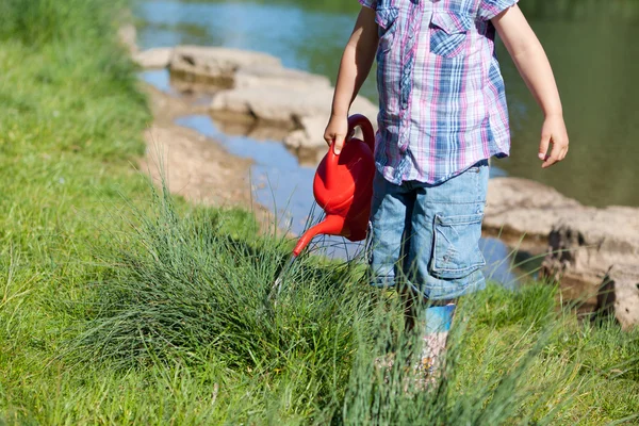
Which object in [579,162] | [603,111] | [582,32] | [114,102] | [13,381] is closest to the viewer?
[13,381]

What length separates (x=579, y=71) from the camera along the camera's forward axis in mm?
10219

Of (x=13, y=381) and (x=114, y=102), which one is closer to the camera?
(x=13, y=381)

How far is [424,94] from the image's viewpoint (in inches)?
83.2

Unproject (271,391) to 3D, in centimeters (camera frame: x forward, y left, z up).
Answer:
(189, 12, -44)

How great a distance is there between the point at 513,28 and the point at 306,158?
3712 mm

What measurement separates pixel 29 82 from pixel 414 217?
3.39 meters

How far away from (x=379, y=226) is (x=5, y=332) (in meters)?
1.08

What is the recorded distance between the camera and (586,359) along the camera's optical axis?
96.0 inches

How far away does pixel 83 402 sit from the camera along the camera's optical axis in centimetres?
181

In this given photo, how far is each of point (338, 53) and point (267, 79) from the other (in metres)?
3.20

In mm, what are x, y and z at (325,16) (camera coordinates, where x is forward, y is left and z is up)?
(15484, -118, 3957)

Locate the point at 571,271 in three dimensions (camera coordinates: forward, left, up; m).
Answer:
(3.77, -1.24, -0.28)

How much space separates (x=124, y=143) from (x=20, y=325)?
2.32 metres

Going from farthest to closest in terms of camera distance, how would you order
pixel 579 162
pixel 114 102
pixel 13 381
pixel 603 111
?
1. pixel 603 111
2. pixel 579 162
3. pixel 114 102
4. pixel 13 381

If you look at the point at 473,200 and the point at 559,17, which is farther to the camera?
the point at 559,17

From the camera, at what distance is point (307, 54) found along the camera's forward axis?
421 inches

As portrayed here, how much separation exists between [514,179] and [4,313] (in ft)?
12.2

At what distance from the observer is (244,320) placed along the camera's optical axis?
2.01 metres

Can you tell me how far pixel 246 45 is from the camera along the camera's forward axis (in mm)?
11586

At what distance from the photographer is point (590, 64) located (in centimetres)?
1072

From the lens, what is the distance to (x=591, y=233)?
3846 mm

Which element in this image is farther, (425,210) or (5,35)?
(5,35)
